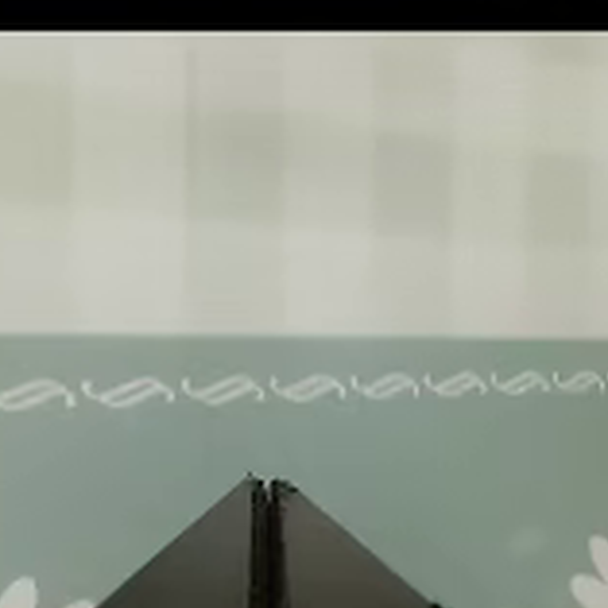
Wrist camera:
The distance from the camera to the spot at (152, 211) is 31.7 cm.
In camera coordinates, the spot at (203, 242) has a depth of 32.6 cm.
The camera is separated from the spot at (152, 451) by 31.1 cm.
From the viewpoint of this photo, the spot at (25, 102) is 29.7 cm away.
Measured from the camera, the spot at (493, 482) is 38.6 cm away.
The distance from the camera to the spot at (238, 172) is 33.4 cm.
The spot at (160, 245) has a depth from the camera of 31.7 cm.
